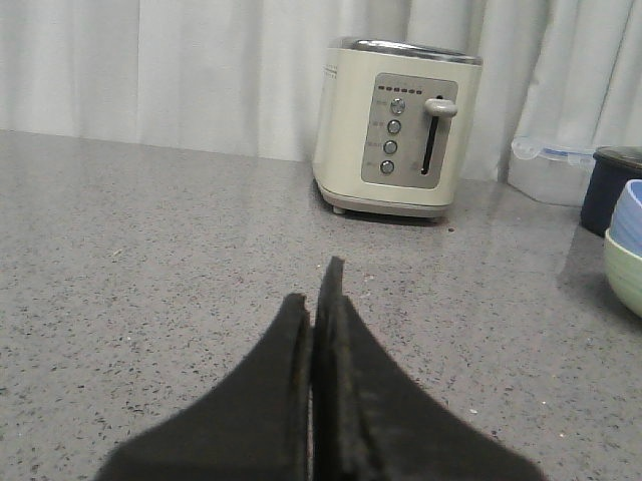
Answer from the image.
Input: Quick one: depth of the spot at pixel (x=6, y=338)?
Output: 27.0 centimetres
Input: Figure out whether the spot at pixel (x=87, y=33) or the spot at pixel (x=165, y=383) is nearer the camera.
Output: the spot at pixel (x=165, y=383)
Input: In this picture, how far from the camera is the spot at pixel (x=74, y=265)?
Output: 36.0 centimetres
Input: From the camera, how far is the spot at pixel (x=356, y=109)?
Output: 48.7 centimetres
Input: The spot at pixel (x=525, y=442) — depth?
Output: 24.0 centimetres
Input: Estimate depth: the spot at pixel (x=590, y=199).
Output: 59.4 centimetres
